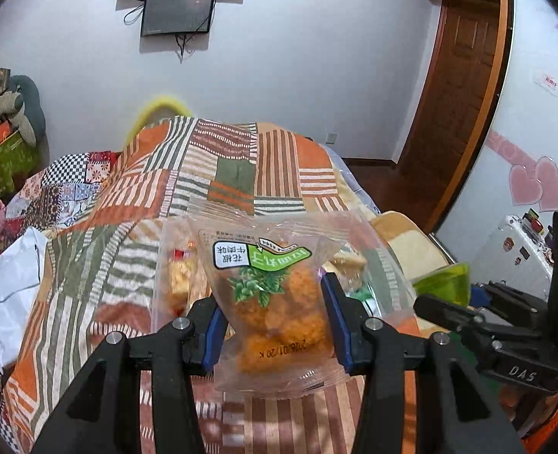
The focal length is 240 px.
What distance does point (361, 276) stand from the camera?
10.26 inches

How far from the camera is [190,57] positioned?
1.038m

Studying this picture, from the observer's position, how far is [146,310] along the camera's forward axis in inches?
9.13

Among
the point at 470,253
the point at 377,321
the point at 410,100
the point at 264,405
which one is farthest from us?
the point at 410,100

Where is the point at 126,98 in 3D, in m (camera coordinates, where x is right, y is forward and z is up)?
(-0.921, 1.038, 0.762)

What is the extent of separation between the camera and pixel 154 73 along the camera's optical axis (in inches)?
39.98

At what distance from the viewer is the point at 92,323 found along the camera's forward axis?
19.8 cm

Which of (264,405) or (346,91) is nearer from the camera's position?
(264,405)

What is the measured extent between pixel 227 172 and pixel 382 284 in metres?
0.434

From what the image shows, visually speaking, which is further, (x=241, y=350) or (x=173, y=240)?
(x=173, y=240)

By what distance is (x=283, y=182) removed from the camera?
2.055ft

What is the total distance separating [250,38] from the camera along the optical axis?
1077 mm

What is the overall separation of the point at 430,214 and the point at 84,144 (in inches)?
106.52

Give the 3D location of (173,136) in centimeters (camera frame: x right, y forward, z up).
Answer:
(-29.8, 58.1, 25.2)

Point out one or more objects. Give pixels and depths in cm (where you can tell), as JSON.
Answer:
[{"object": "wooden door", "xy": [462, 86]}, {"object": "cup", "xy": [443, 278], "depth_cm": 13.4}, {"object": "white bag", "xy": [7, 278]}]

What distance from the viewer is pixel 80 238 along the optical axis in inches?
10.59

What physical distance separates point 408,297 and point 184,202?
17.67 inches

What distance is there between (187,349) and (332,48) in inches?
70.64
